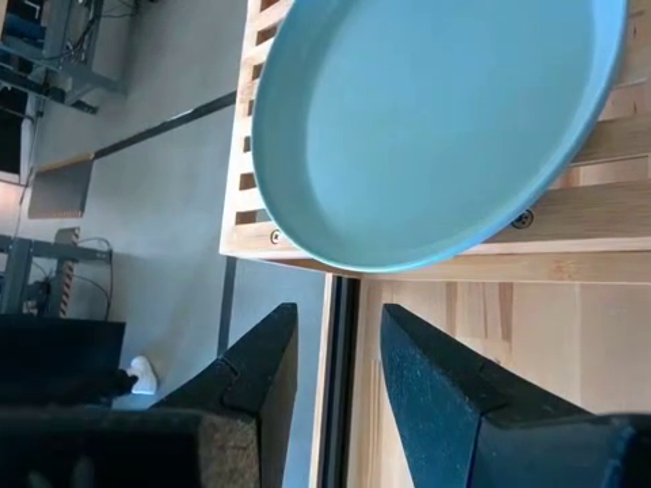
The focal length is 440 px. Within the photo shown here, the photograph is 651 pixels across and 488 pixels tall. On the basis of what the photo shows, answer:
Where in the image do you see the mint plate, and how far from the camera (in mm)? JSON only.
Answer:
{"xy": [437, 124], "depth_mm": 198}

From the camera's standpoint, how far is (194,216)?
86.00 inches

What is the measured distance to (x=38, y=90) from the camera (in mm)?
3011

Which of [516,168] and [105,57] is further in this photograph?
[105,57]

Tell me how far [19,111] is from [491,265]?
5219mm

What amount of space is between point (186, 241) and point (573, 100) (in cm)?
218.9

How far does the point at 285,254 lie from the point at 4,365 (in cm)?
243.0

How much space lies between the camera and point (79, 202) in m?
3.260

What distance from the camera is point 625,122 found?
158mm

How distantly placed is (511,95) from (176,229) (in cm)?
226.7

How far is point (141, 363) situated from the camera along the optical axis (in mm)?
2228

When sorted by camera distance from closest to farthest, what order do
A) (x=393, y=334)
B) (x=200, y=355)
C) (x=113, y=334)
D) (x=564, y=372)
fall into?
(x=393, y=334) → (x=564, y=372) → (x=200, y=355) → (x=113, y=334)

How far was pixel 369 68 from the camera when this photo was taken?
0.236 meters

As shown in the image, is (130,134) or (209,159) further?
(130,134)

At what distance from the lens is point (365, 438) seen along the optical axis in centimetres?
39.3

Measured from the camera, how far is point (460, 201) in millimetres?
177

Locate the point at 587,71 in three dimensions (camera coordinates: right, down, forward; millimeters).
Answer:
(86, -56, 147)

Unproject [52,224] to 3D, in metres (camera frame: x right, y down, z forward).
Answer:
(-2.306, -0.166, 3.575)
